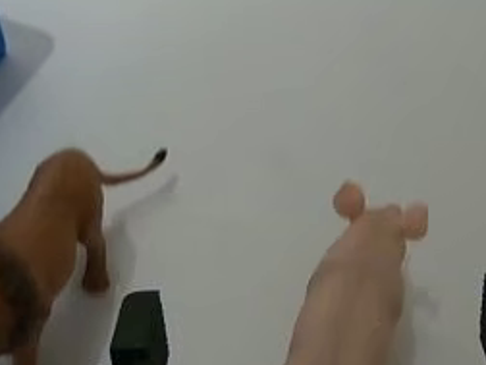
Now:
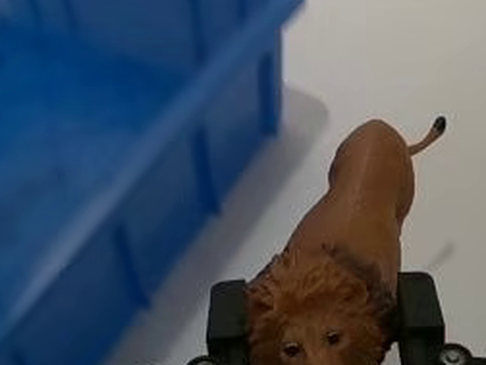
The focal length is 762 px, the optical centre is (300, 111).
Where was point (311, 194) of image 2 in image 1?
[29, 114]
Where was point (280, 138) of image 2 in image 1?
[3, 69]
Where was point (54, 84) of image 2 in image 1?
out of view
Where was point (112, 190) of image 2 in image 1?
out of view
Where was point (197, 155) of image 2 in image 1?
out of view
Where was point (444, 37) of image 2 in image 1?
out of view
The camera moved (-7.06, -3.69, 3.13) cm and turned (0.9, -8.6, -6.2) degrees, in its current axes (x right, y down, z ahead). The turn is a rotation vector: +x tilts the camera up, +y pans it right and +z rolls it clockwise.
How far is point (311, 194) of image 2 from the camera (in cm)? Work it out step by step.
Match in image 1: (29, 114)
Lens distortion: small
Corrected for the turn = (29, 114) rotated by (-0.9, 8.6, 6.2) degrees = (153, 104)
Parallax in x = 153 - 311 = -158 px
Pixels from centre = 153 - 300 = -147 px
Depth = (focal length * move right - pixels from centre * move ahead) / parallax = (762 * (-7.06) - (-147) * 3.13) / (-158) = (-5379.72 - (-460.11)) / (-158) = -4919.61 / (-158) = 31.1 cm
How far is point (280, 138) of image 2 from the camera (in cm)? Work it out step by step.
Match in image 1: (3, 69)
Lens distortion: small
Corrected for the turn = (3, 69) rotated by (-0.9, 8.6, 6.2) degrees = (134, 58)
Parallax in x = 134 - 280 = -146 px
Pixels from centre = 134 - 300 = -166 px
Depth = (focal length * move right - pixels from centre * move ahead) / parallax = (762 * (-7.06) - (-166) * 3.13) / (-146) = (-5379.72 - (-519.58)) / (-146) = -4860.14 / (-146) = 33.3 cm
